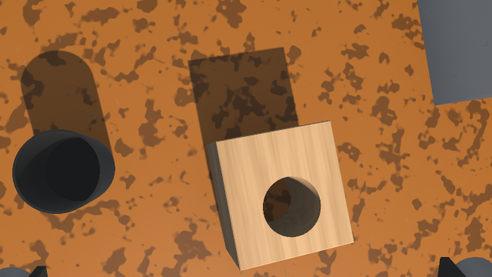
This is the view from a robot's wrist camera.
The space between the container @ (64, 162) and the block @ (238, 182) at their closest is 2.1 inches.
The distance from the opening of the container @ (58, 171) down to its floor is 1.7 inches.
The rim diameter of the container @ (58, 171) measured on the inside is 1.4 inches.
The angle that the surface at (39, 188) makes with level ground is 89°.
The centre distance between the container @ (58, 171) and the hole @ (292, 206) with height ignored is 4.3 inches.
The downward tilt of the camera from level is 79°.
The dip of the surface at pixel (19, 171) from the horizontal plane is 90°.
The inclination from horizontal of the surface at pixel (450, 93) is 90°.
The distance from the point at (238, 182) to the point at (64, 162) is 4.0 inches.
